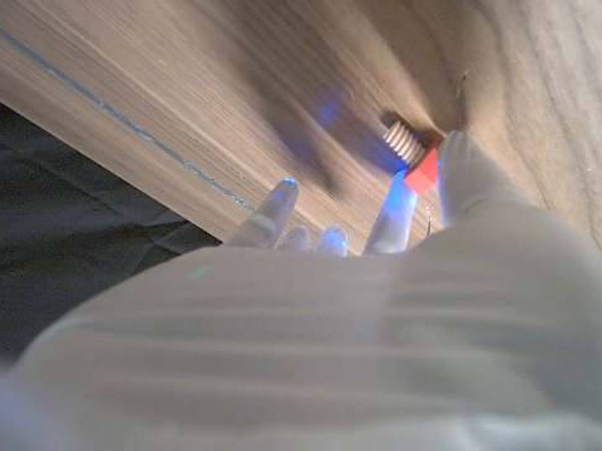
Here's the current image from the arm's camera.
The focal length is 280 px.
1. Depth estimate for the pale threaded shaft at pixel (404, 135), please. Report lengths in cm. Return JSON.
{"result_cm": 14}
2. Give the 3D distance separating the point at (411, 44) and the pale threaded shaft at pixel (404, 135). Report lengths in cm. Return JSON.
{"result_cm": 4}
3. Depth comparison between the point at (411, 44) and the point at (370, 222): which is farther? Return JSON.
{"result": "point at (370, 222)"}
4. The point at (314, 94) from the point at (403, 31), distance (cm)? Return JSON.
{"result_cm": 6}
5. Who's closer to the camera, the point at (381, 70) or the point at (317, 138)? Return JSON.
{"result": "point at (381, 70)"}
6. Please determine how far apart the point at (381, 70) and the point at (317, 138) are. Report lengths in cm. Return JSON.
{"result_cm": 7}
